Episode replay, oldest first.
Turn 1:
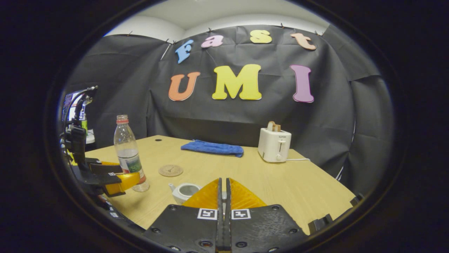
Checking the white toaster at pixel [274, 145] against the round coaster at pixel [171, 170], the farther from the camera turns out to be the white toaster.
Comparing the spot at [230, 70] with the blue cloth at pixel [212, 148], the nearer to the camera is the blue cloth at pixel [212, 148].
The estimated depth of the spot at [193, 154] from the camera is 56.6cm.
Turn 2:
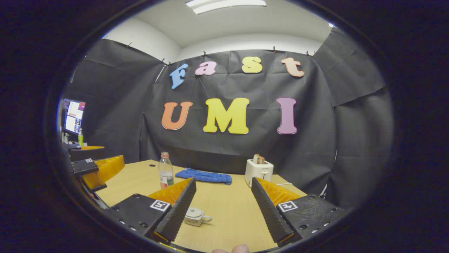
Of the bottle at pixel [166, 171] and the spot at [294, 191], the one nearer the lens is the bottle at pixel [166, 171].
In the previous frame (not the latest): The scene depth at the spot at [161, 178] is 29.3cm.
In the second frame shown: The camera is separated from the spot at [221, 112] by 87.9cm.
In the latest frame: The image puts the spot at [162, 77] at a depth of 113.8cm.
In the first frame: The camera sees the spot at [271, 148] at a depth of 48.4cm.
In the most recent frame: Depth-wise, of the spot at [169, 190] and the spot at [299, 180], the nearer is the spot at [169, 190].
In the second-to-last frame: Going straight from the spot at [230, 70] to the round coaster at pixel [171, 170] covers 82.7cm.
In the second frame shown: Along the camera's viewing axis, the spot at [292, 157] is 69.6cm out.
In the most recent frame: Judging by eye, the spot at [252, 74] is 88.0cm from the camera.
